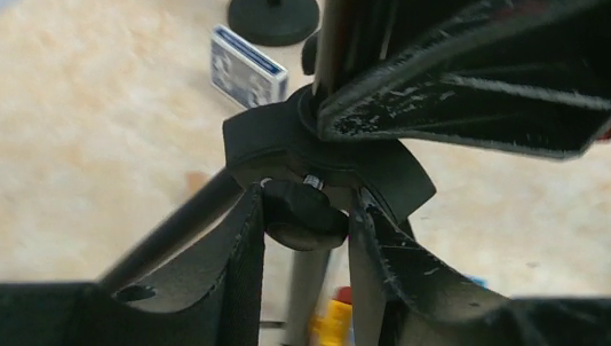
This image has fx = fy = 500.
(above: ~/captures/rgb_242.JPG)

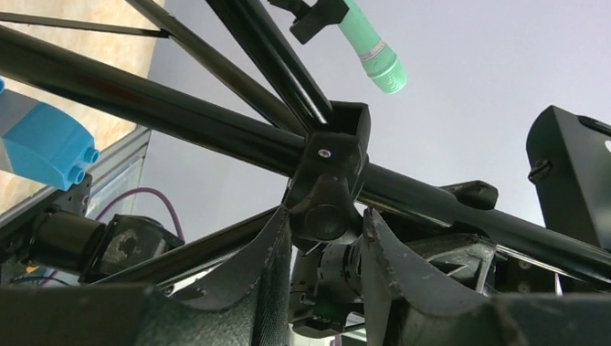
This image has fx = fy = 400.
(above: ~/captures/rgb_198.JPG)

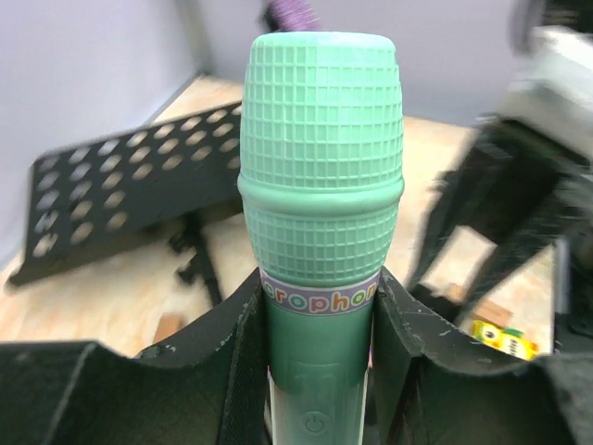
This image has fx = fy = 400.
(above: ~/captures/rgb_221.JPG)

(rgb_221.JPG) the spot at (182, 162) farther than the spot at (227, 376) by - 20.6 inches
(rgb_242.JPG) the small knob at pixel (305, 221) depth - 5.5 inches
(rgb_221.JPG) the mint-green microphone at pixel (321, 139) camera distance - 3.4 inches
